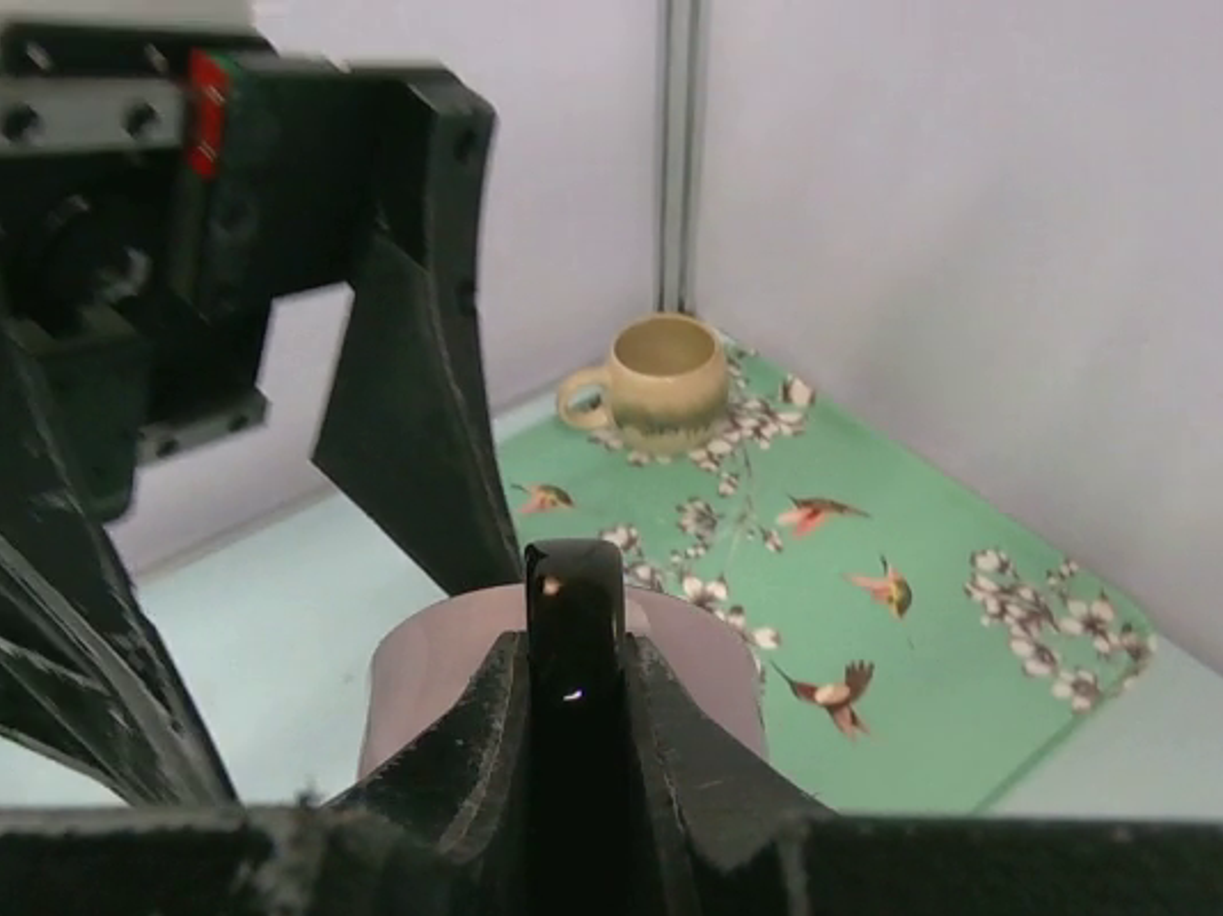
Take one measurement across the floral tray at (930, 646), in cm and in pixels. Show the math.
Physical size ≈ 42.0 cm
Edges: (581, 433), (1050, 750)
Size in the image = √((1050 - 581)² + (750 - 433)²) = 566 px
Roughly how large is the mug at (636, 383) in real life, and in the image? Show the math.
Physical size ≈ 12.9 cm
Edges: (562, 383), (729, 383)
Size in the image = 729 - 562 = 167 px
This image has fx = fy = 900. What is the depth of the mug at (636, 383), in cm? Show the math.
Depth = focal length · physical size / size in the image = 900 · 12.9 / 167 = 69.5 cm
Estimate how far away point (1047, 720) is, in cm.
56.0
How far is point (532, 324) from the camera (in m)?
0.826
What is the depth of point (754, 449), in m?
0.737
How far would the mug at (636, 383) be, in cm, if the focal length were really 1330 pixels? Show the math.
Depth = focal length · physical size / size in the image = 1330 · 12.9 / 167 = 102.7 cm
